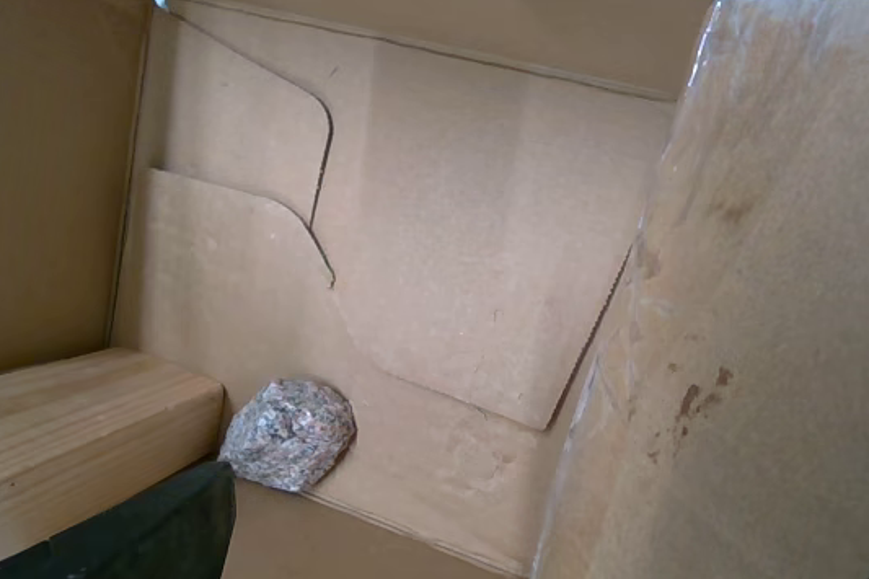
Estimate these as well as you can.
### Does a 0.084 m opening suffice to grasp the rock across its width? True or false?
True.

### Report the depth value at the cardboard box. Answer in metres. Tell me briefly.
From the lens, the cardboard box is about 0.257 m away.

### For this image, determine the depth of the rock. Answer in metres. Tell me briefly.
The z-distance from the camera to the rock is 0.264 m.

